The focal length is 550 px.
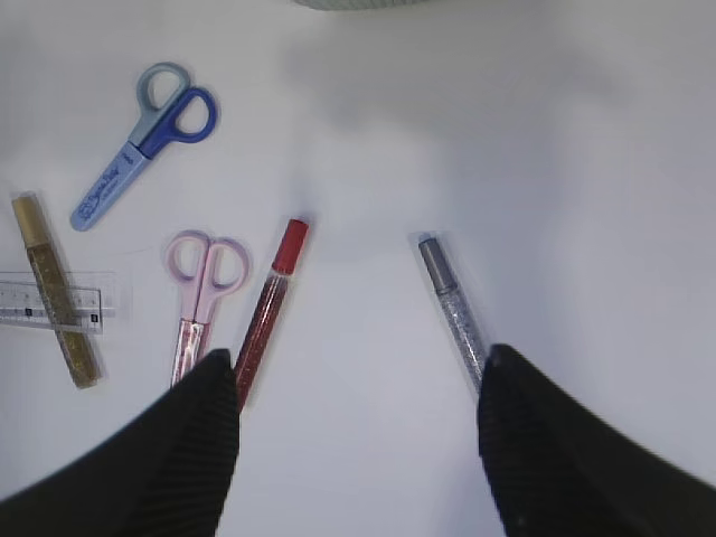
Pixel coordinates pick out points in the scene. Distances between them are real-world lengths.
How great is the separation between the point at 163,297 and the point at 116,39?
0.163m

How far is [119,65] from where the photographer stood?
1.132 ft

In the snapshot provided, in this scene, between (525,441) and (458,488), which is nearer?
(525,441)

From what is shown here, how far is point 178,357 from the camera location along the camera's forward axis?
14.11 inches

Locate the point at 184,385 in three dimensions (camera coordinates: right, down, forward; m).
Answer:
(-0.032, 0.025, 0.099)

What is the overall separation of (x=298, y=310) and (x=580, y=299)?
170 millimetres

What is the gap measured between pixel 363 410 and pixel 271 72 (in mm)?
217

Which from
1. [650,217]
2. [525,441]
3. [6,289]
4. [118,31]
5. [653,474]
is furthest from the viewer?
[6,289]

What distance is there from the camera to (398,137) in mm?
327

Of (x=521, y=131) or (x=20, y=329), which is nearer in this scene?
(x=521, y=131)

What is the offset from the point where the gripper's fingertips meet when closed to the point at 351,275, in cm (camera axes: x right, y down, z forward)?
(-0.4, -0.8, 21.9)

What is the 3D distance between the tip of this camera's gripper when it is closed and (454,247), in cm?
21.8

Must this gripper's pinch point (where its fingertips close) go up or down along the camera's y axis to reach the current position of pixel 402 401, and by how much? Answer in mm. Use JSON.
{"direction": "down", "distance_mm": 71}

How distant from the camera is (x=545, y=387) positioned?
0.098 m

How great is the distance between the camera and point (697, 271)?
312 millimetres

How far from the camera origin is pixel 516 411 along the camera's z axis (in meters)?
0.096

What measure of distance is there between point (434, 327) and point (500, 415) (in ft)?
0.766

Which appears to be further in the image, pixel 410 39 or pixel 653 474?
pixel 410 39

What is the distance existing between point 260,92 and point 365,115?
0.066 meters

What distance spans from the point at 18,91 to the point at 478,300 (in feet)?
1.052

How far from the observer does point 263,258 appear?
346 millimetres

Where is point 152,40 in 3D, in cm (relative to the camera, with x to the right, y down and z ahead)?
(-12.8, -12.7, 34.1)

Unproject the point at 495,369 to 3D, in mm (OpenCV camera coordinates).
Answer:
(26, 24, 106)

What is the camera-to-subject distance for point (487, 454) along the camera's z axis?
113 millimetres

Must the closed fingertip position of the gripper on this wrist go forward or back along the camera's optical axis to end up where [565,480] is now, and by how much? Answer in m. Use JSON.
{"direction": "back", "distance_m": 0.044}

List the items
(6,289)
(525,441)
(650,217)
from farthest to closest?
(6,289) > (650,217) > (525,441)

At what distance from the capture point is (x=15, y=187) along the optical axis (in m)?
0.364
